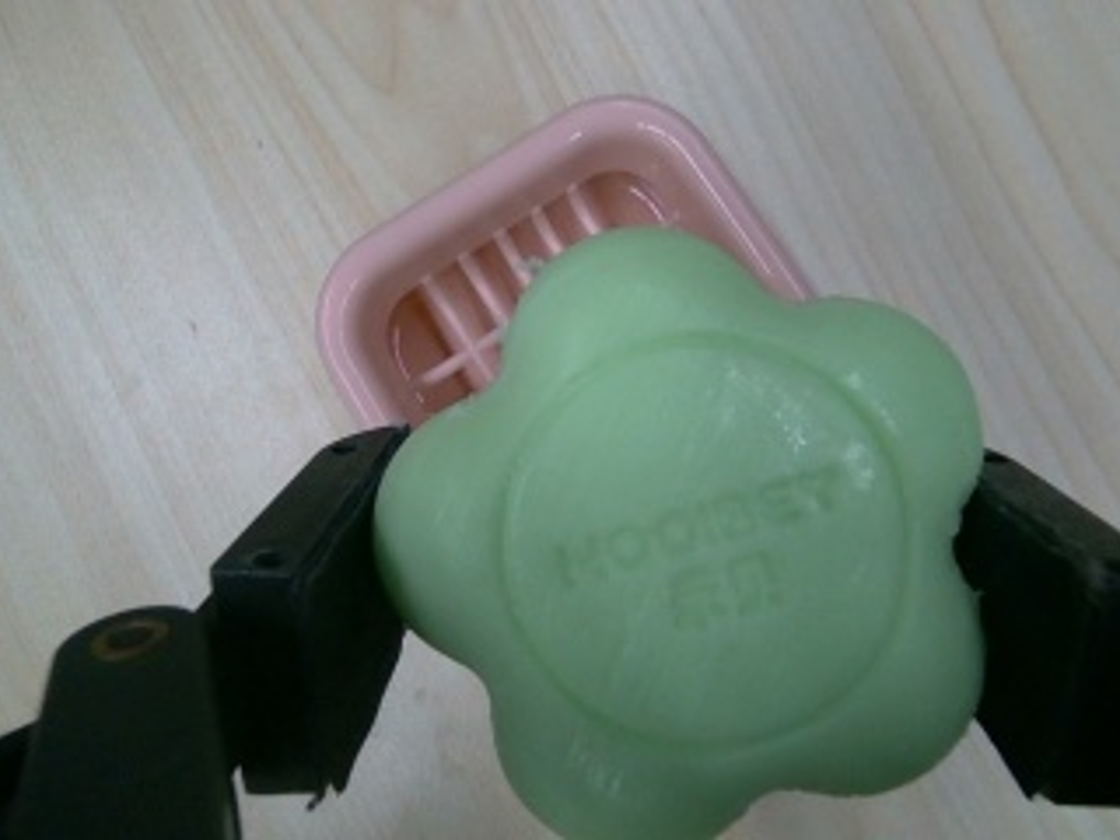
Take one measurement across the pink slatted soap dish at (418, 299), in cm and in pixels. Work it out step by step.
Actual size ≈ 8.2 cm
Opposite edges: (319, 322), (734, 185)
Size in pixels = √((734 - 319)² + (322 - 185)²) = 437 px
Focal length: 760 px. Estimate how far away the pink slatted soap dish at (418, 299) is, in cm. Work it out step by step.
Depth = focal length × actual size / size in pixels = 760 × 8.2 / 437 = 14.3 cm
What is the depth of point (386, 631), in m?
0.085
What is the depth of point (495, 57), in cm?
17.8
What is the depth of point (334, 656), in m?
0.072
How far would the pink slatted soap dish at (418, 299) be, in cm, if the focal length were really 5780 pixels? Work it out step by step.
Depth = focal length × actual size / size in pixels = 5780 × 8.2 / 437 = 108.5 cm
